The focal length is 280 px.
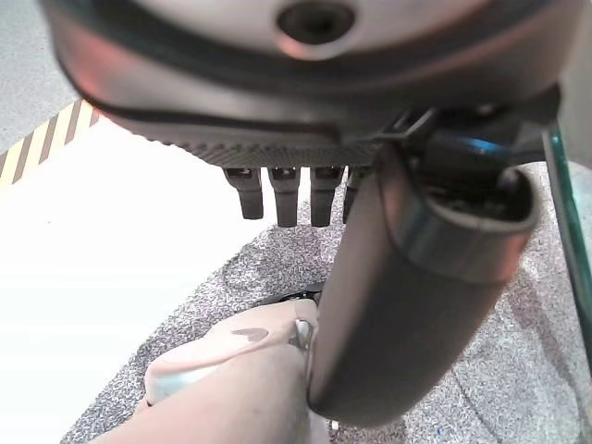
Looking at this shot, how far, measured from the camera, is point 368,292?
5.0cm

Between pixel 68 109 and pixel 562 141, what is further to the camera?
pixel 68 109

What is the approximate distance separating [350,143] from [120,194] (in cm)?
58.4

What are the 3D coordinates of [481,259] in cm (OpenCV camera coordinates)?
(2.6, 0.4, 4.2)

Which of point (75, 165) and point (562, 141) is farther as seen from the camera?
point (75, 165)

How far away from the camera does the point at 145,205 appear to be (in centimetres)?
51.7

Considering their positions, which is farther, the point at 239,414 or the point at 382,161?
the point at 239,414

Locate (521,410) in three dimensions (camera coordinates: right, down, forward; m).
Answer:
(0.346, 0.290, 0.457)

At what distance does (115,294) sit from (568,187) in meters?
0.58

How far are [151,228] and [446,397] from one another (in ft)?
1.88

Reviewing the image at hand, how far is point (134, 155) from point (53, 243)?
8.16 inches

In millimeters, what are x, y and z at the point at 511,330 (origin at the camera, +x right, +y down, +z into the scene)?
(353, 171, 492)

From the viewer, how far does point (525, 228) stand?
0.147ft

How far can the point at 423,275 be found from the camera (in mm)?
43

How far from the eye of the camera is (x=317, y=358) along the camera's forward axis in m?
0.07

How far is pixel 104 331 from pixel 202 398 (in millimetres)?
466

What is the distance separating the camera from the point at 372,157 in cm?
6.7

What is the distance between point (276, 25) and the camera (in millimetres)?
43

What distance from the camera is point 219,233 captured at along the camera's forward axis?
50.9 centimetres

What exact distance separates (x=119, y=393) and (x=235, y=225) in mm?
314

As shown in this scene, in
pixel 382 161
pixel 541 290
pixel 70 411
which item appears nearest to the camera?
pixel 382 161

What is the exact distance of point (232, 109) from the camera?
54mm

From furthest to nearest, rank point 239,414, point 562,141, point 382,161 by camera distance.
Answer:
point 562,141 > point 239,414 > point 382,161
